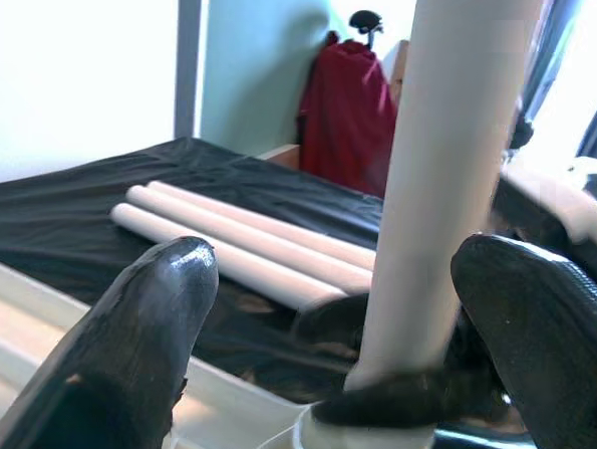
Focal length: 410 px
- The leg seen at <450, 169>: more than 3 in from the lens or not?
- Yes
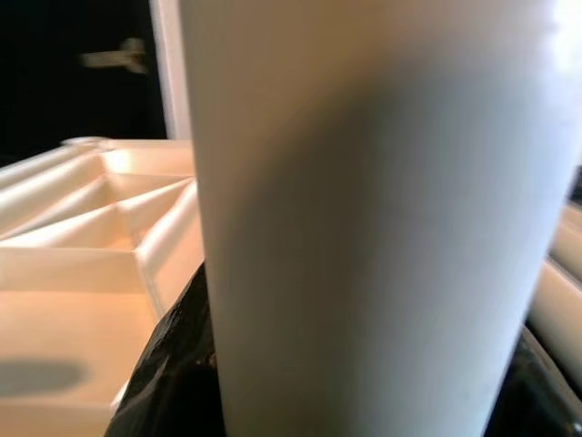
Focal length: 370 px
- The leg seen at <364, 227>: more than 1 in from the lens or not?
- Yes
